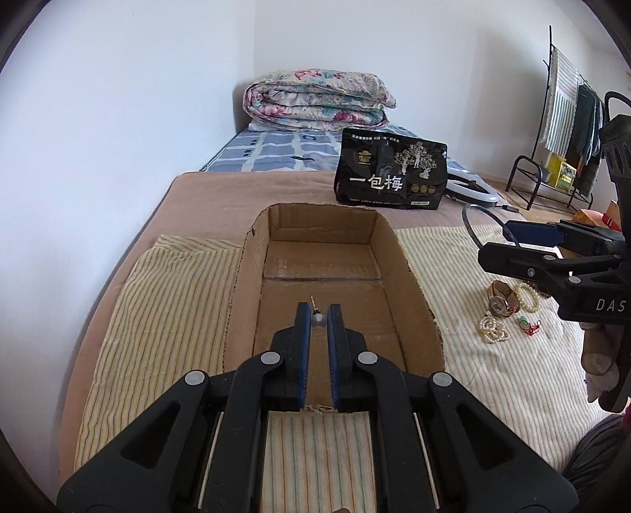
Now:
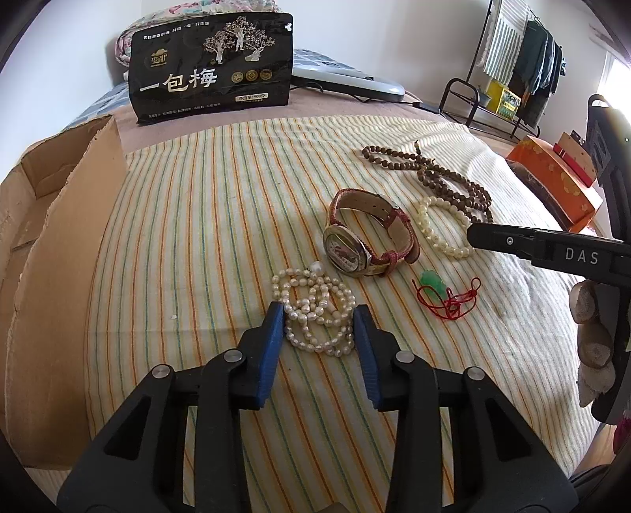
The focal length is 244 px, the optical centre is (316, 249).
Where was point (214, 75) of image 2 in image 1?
[400, 183]
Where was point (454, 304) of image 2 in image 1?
[531, 329]
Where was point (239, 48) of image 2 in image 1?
[416, 166]
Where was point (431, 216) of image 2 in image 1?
[521, 292]
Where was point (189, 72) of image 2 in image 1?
[384, 176]
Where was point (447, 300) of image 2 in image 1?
[529, 327]
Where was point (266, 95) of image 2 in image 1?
[428, 203]
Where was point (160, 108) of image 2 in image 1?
[360, 195]
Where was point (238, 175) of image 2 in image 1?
[443, 265]
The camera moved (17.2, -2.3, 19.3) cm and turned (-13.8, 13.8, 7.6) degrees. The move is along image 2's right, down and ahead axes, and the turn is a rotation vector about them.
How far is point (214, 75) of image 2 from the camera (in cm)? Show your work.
Same point in image 1: (400, 183)
Lens distortion: too large to triangulate
Estimated depth ≈ 24.5 cm
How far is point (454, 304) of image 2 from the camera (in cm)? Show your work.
Same point in image 1: (531, 329)
Lens distortion: too large to triangulate
Estimated depth ≈ 13.2 cm
